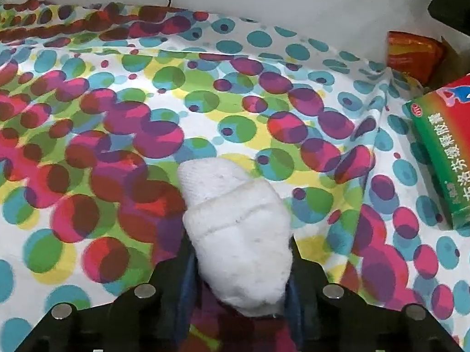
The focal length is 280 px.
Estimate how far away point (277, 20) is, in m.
0.266
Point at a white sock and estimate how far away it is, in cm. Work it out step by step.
Position in the image: (236, 226)
Endpoints: (192, 242), (291, 231)
Span in pixels = √((291 - 192)² + (242 - 231)²) = 100 px
Real span ≈ 3.6 cm
Distance = focal length · real span / span in pixels = 280 · 3.6 / 100 = 10.1 cm
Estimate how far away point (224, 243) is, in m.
0.094
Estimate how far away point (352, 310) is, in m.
0.068
